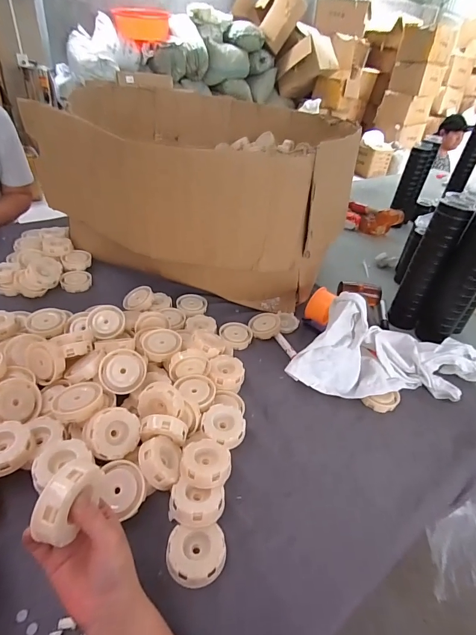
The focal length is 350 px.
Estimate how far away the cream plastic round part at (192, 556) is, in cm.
40.3
